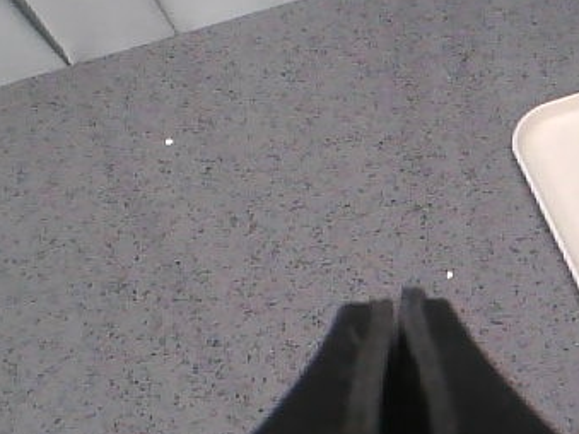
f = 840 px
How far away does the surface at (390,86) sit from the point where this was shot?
~23.5 in
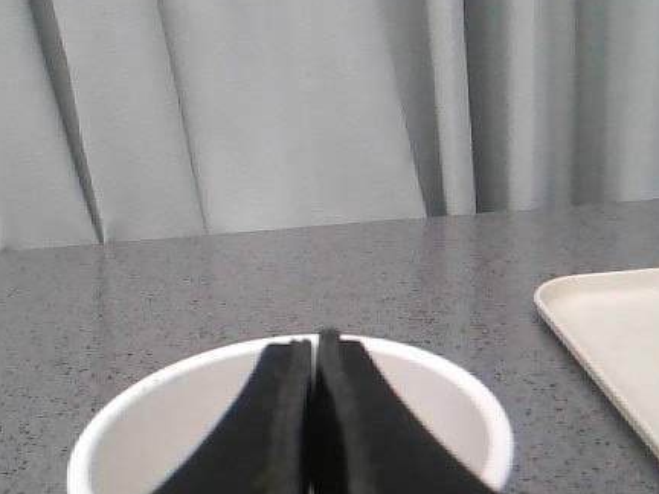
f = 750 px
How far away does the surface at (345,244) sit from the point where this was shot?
~22.7 in
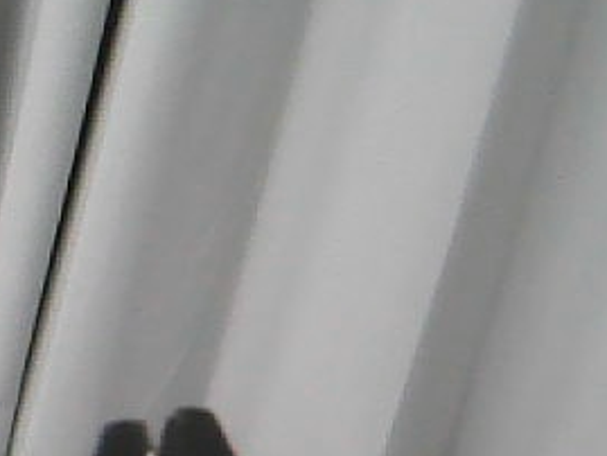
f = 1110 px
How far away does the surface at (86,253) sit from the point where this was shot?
~25.7 in
